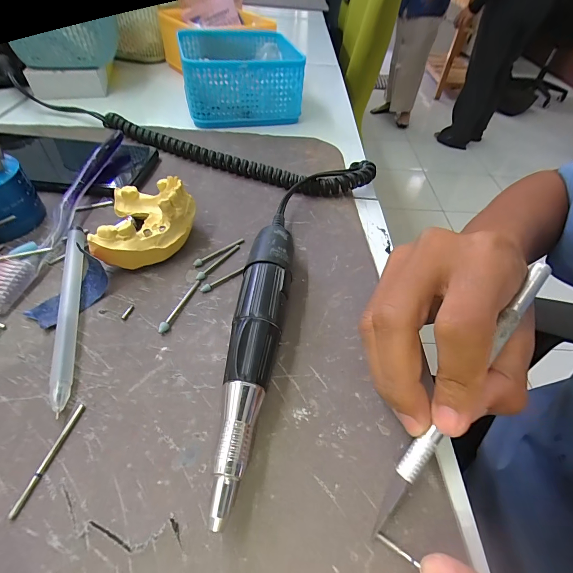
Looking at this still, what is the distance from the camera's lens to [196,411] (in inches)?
6.03

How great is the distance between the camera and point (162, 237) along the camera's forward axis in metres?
0.205

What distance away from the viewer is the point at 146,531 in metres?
0.121

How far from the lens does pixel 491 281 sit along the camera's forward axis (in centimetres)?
12.5

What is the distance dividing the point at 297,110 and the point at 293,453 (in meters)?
0.363

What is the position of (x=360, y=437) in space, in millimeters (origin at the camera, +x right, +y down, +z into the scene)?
(34, 70, 150)

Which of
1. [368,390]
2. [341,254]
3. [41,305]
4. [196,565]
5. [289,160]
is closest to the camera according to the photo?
[196,565]

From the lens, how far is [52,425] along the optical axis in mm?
145

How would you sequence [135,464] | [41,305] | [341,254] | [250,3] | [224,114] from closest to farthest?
1. [135,464]
2. [41,305]
3. [341,254]
4. [224,114]
5. [250,3]

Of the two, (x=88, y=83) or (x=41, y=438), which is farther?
(x=88, y=83)

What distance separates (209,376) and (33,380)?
85 mm

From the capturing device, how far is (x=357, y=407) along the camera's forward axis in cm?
15.9

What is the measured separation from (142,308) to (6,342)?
0.223 ft

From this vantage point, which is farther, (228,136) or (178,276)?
(228,136)

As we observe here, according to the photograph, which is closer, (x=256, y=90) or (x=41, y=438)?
(x=41, y=438)

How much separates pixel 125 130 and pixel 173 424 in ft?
0.973

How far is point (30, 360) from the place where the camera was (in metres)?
0.164

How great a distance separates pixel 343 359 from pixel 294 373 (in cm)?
2.8

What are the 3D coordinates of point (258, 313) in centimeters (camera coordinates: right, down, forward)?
(-1.4, 1.4, 16.1)

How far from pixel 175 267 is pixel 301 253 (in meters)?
0.086

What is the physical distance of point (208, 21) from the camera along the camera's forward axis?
1.538 ft

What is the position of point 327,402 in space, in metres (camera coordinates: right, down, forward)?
(0.020, 0.057, 0.160)

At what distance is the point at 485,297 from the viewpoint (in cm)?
12.1
